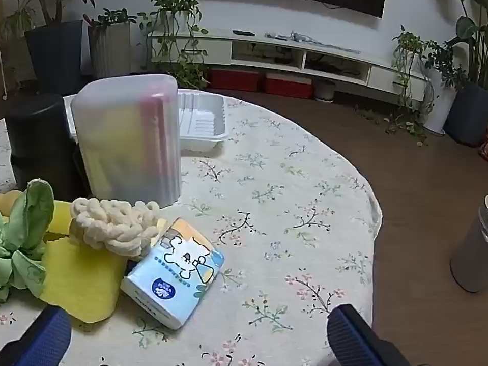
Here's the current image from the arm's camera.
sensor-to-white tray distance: 50.5 cm
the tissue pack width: 5.2 cm
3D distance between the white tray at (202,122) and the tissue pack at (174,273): 34.6 cm
